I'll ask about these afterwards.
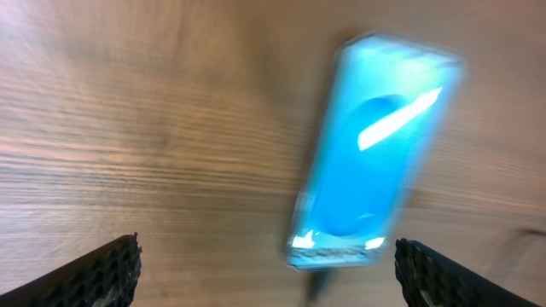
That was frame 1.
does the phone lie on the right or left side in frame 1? right
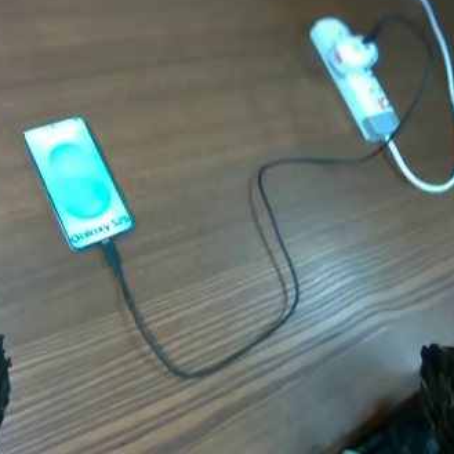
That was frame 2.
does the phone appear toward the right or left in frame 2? left
